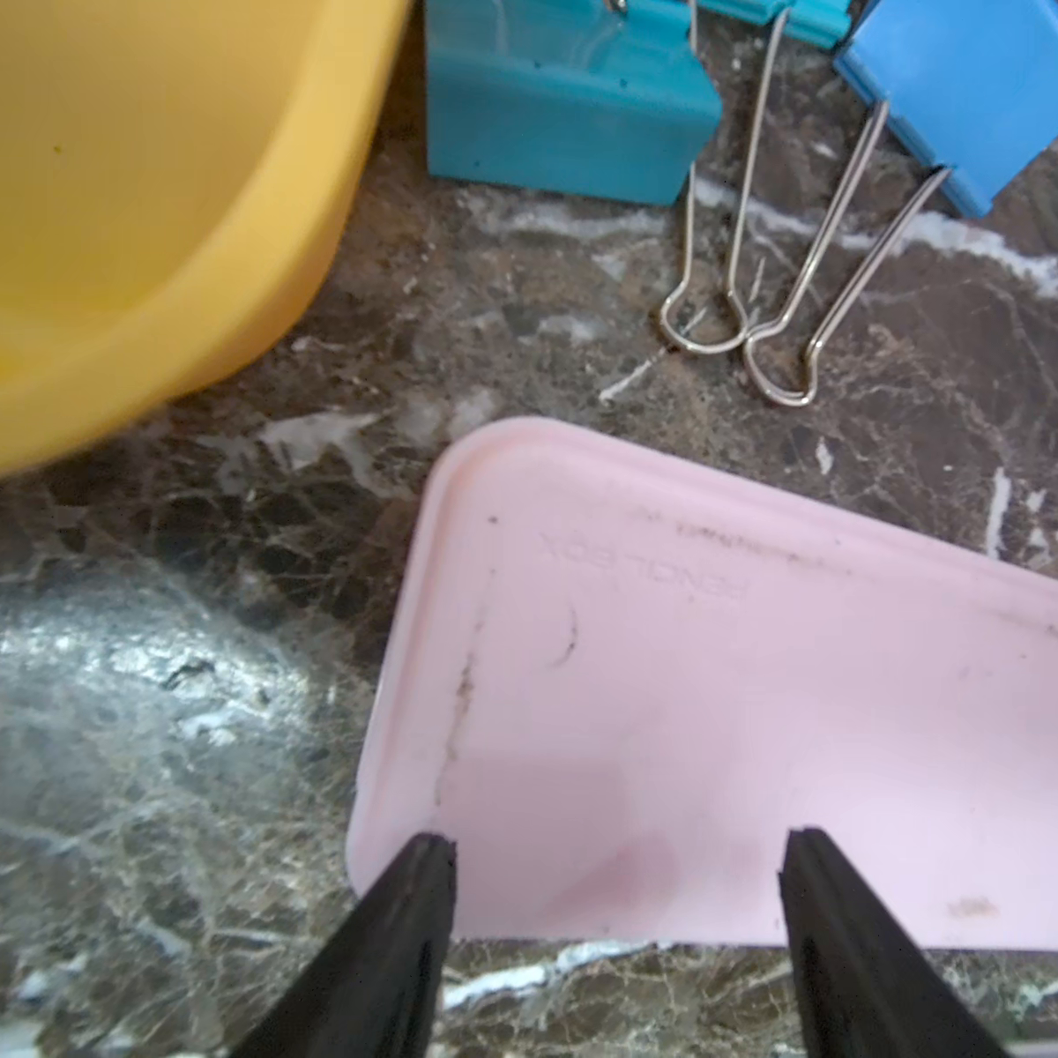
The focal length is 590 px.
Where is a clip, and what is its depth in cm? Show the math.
Position in the image: (566, 130)
Edges: (427, 103), (721, 103)
Size in the image = 721 - 427 = 294 px
True size ~ 5.0 cm
Distance from the camera = focal length * true size / size in the image = 590 * 5.0 / 294 = 10.0 cm
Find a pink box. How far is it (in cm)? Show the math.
Position in the image: (778, 716)
Edges: (697, 943), (830, 507)
Size in the image = sqrt((830 - 697)**2 + (943 - 507)**2) = 456 px
True size ~ 8.7 cm
Distance from the camera = focal length * true size / size in the image = 590 * 8.7 / 456 = 11.3 cm
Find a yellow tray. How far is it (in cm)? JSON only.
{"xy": [46, 429], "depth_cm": 4.9}
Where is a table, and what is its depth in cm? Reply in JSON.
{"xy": [46, 685], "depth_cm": 10.8}
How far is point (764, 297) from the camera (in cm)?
13.9
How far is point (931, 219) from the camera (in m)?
0.150
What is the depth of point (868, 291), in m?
0.147
